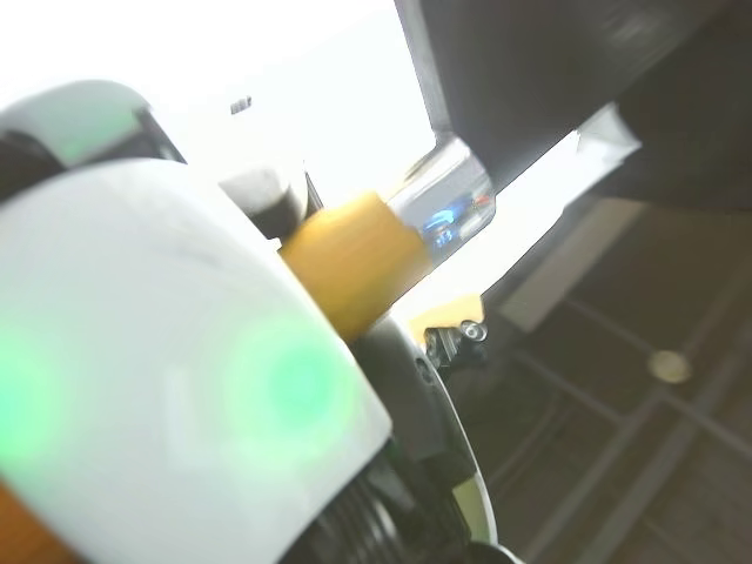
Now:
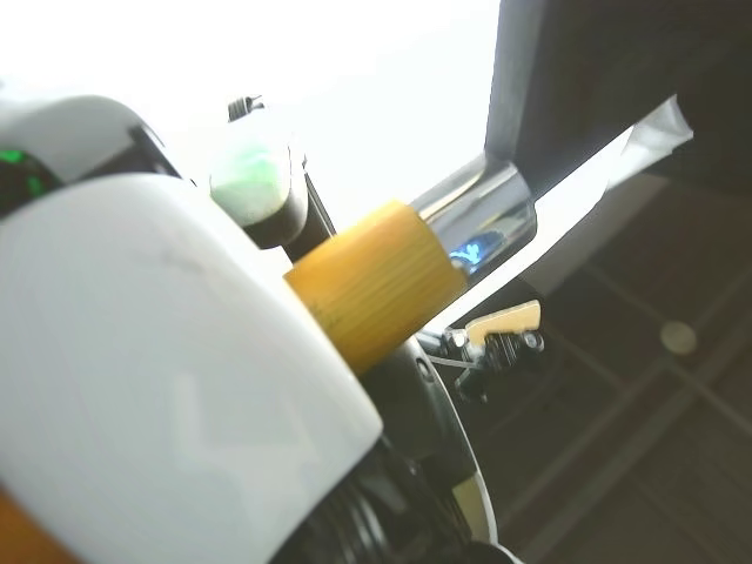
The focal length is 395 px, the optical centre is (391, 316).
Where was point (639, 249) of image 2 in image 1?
[618, 281]
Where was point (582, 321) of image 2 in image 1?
[571, 357]
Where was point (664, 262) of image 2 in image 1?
[644, 292]
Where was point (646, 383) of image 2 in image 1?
[644, 416]
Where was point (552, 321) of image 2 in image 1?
[539, 357]
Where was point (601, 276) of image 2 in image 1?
[584, 310]
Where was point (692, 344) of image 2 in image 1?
[685, 372]
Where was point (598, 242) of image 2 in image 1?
[577, 277]
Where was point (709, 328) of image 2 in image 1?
[698, 354]
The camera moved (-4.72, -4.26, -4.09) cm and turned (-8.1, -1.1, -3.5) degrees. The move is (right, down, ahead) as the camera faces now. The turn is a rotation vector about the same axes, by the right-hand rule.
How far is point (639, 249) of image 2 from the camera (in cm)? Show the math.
Same point in image 1: (618, 281)
Lens distortion: too large to triangulate
Depth by eye: about 202.6 cm
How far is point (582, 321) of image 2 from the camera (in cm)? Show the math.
Same point in image 1: (571, 357)
Lens distortion: small
Without the rotation = (571, 357) rotated by (8.1, 1.1, 3.5) degrees = (578, 312)
Parallax in y = 312 - 321 = -9 px, too small to triangulate
Depth by eye: about 210.1 cm
